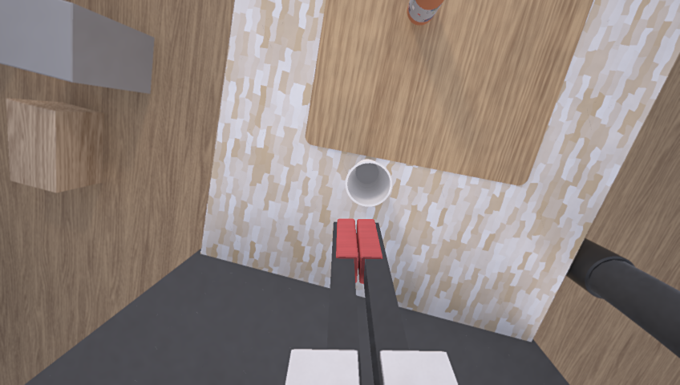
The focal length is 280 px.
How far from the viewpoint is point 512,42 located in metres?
0.458

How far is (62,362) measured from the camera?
0.323m

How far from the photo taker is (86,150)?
1439mm

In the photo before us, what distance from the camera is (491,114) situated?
487 mm

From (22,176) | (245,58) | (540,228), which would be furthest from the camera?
(22,176)

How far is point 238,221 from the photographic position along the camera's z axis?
1.880 ft

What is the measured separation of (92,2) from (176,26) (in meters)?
0.427

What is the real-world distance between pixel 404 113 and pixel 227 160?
34.8cm

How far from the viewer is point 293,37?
19.01 inches

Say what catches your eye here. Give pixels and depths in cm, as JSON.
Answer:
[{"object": "cup", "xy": [368, 183], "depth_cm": 52.8}]

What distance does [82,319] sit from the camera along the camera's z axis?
1.830 metres

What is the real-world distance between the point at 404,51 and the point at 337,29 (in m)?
0.121

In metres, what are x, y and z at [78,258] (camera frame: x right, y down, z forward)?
(-1.616, 0.410, 1.720)

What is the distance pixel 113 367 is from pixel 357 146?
1.513 ft

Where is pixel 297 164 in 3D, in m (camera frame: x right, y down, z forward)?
(-0.083, -0.055, 0.535)

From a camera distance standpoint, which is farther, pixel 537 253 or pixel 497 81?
pixel 537 253

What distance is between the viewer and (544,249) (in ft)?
1.768

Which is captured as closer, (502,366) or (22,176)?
(502,366)
